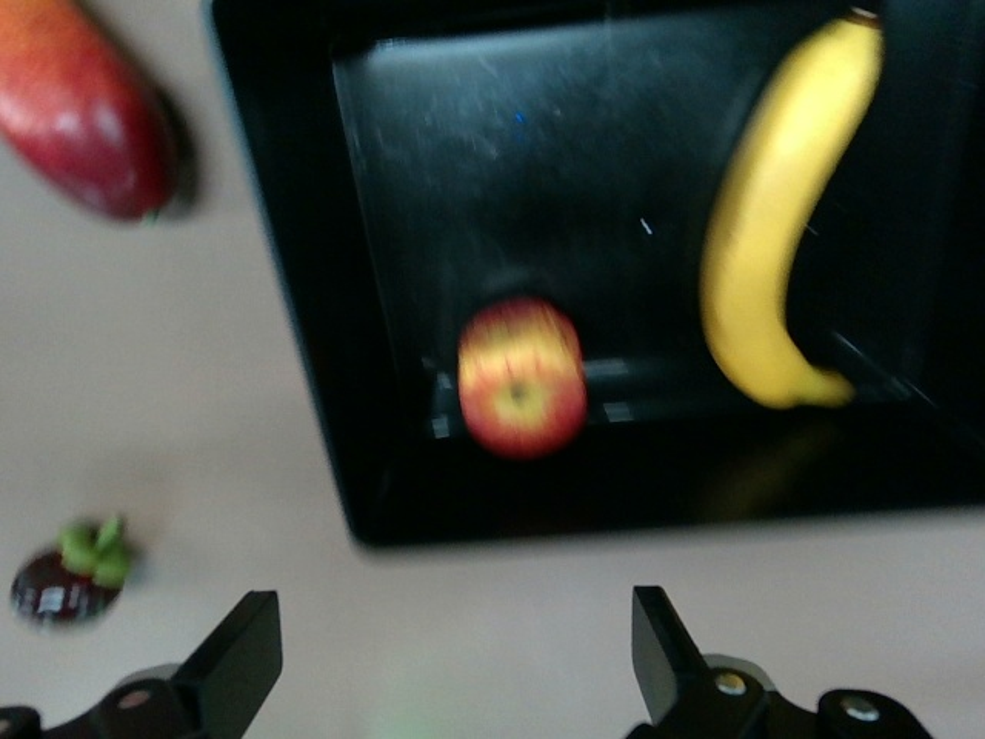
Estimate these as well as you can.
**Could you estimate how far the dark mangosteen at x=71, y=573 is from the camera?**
approx. 15.0 in

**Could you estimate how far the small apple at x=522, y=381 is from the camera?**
approx. 11.2 in

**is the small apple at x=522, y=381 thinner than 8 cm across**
yes

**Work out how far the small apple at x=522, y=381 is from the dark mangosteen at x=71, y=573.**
approx. 12.9 in

